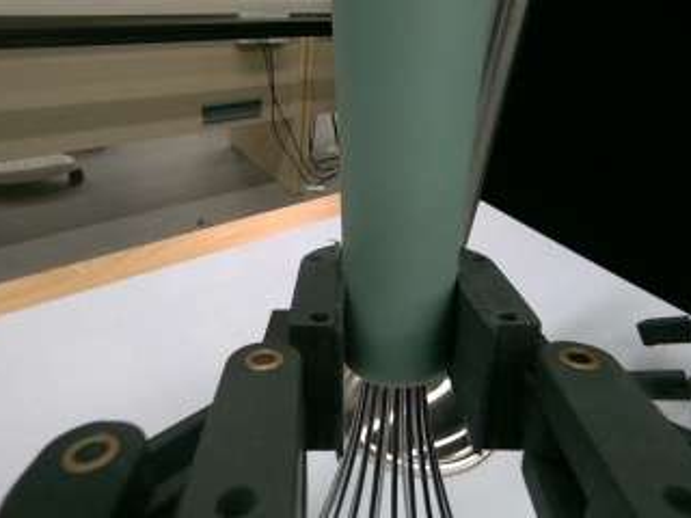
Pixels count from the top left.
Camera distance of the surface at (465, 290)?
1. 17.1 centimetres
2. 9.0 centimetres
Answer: 2
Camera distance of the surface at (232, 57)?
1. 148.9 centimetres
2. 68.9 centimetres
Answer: 1
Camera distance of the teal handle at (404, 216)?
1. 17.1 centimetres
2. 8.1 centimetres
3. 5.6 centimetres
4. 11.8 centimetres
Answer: 2
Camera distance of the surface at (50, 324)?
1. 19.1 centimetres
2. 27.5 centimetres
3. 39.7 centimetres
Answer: 3
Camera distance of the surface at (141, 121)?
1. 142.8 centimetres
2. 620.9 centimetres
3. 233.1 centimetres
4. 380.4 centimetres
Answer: 1
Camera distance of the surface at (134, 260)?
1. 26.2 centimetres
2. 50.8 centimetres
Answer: 2
